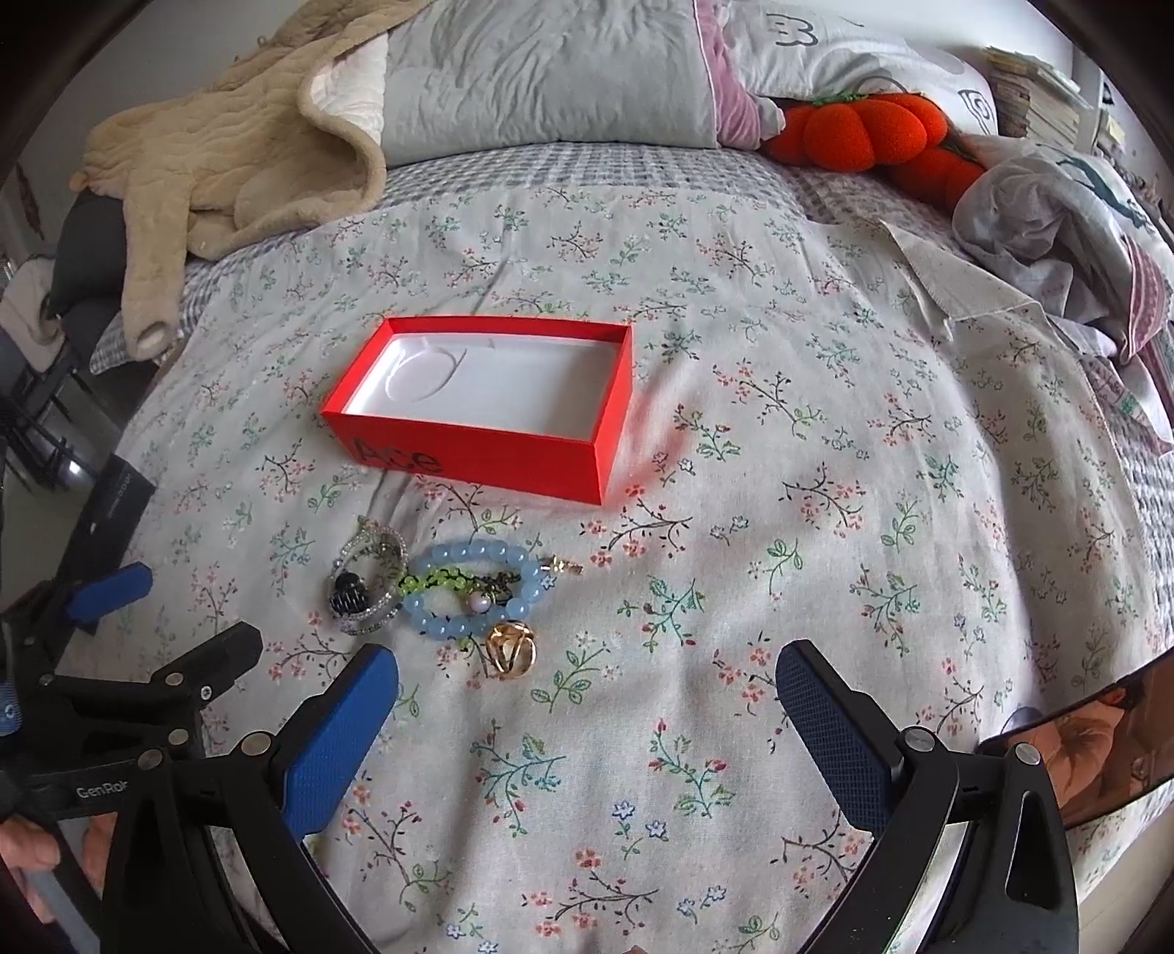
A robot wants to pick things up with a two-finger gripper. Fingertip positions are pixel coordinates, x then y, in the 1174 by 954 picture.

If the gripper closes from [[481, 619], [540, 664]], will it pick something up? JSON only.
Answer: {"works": true}

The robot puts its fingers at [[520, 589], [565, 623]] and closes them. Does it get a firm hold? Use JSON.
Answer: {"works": false, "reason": "misses"}

